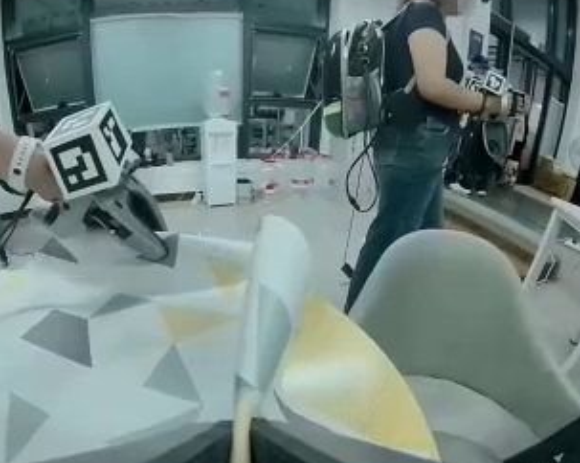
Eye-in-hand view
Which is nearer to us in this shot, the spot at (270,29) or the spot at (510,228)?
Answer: the spot at (510,228)
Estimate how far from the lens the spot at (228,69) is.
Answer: 3.05 metres
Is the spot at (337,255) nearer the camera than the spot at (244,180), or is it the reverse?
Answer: the spot at (337,255)
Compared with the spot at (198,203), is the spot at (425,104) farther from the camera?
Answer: no
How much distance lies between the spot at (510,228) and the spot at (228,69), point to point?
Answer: 3.30 metres
